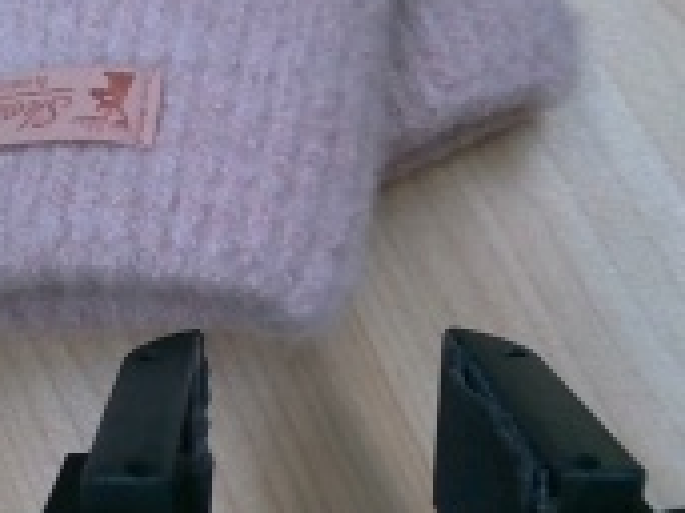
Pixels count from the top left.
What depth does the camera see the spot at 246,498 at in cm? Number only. 13.1
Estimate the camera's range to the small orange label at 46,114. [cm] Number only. 11.0
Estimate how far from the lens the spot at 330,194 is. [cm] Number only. 11.2
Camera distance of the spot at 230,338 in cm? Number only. 13.6
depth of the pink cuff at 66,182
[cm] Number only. 10.7
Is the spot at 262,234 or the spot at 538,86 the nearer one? spot at 262,234
